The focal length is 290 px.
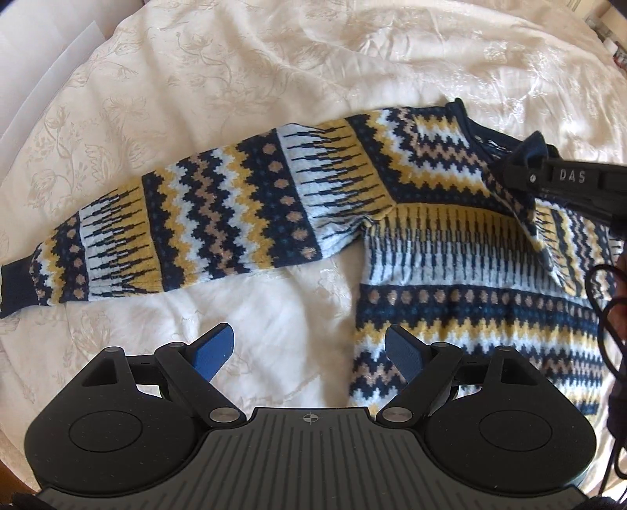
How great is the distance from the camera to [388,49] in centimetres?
31.7

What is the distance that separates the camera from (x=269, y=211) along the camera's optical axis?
25.0 cm

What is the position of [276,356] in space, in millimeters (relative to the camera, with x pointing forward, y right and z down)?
(241, -29, 81)

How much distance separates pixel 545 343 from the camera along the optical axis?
237 mm

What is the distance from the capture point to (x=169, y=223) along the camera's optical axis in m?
0.246

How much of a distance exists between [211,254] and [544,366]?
0.370 meters

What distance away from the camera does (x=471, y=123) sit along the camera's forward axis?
0.994ft

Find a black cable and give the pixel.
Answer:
(603, 333)

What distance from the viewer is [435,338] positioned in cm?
24.2

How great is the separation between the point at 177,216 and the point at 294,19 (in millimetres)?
369

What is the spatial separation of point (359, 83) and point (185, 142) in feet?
0.686

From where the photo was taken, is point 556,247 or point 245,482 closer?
point 245,482

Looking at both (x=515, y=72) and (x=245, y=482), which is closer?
(x=245, y=482)

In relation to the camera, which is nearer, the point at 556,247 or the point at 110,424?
the point at 110,424

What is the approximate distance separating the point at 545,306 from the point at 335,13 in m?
0.532

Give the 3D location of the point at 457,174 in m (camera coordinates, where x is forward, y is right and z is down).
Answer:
(0.283, 0.163, -0.096)

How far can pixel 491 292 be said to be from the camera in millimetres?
253

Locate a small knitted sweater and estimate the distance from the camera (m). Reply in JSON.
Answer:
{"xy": [462, 243], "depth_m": 0.266}

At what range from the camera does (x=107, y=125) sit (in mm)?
262
